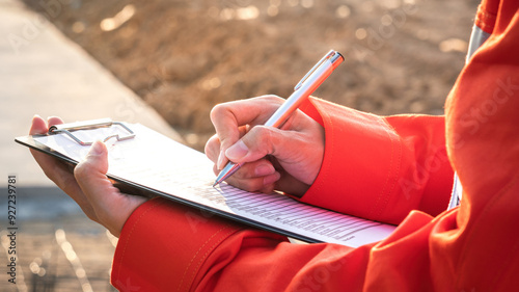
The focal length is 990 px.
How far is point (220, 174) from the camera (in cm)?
75.5
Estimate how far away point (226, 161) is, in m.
0.76
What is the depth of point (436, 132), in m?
0.79
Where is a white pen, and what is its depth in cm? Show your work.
Position in the image: (294, 101)
Edges: (213, 186), (338, 53)
Size in pixels = √((338 − 213)² + (186 − 53)²) = 183 px
Physical size ≈ 14.4 cm
Depth = focal length × physical size ÷ size in pixels = 990 × 14.4 ÷ 183 = 77.9 cm
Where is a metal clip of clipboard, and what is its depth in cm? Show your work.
Position in the image: (90, 127)
Edges: (49, 129), (134, 133)
Size in pixels = √((134 − 49)² + (133 − 129)²) = 85 px
Physical size ≈ 6.8 cm
Depth = focal length × physical size ÷ size in pixels = 990 × 6.8 ÷ 85 = 79.2 cm
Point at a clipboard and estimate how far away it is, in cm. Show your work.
Position in the image: (196, 181)
Edges: (19, 137), (377, 240)
Size in pixels = √((377 − 19)² + (240 − 137)²) = 373 px
Physical size ≈ 27.5 cm
Depth = focal length × physical size ÷ size in pixels = 990 × 27.5 ÷ 373 = 73.0 cm
